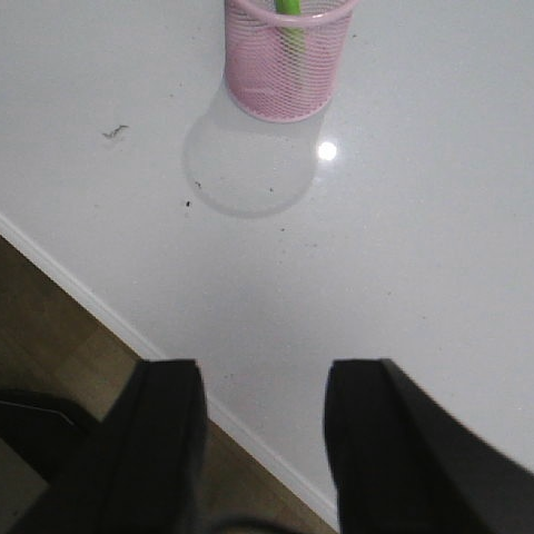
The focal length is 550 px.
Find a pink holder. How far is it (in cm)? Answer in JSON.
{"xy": [282, 56], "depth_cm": 32.7}
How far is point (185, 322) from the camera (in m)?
0.339
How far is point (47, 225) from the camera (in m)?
0.358
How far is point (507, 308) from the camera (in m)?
0.347
